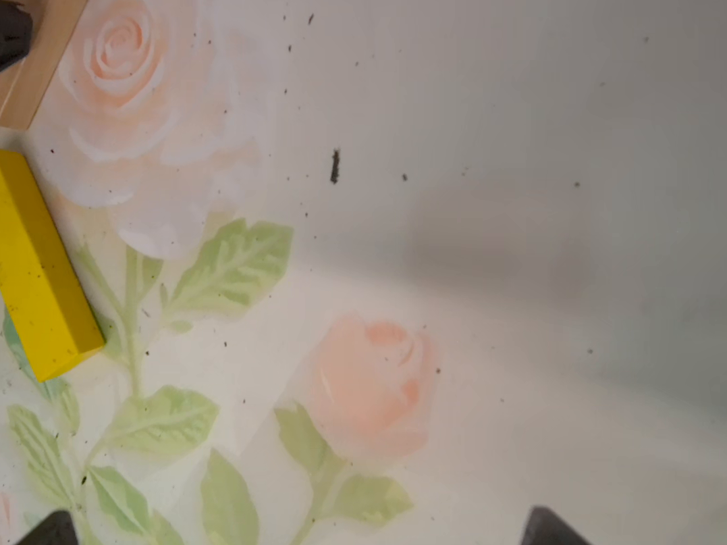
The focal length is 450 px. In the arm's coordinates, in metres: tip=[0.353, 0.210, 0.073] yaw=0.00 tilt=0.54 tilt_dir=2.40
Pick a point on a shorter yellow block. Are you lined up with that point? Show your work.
Shorter yellow block: pixel (60, 335)
Spot straight below the gripper: (378, 406)
Error right in the image ≈ -0.131 m
Error up in the image ≈ 0.013 m
Image right, in the arm's axes = (cos(yaw), sin(yaw)) = (cos(0.00), sin(0.00)) = (1.000, 0.000)
Image up, in the arm's axes = (-sin(yaw), cos(yaw)) = (0.000, 1.000)
Move = error right · image right + error up · image up = -0.131 · (1.000, 0.000) + 0.013 · (0.000, 1.000) = (-0.131, 0.013) m
Target = tip + move = (0.353, 0.210) + (-0.131, 0.013) = (0.222, 0.223) m
Distance to move = √((-0.131)² + 0.013²) = 0.132 m
Lined up (within 0.02 m)? 0.132 ≥ 0.02, so no
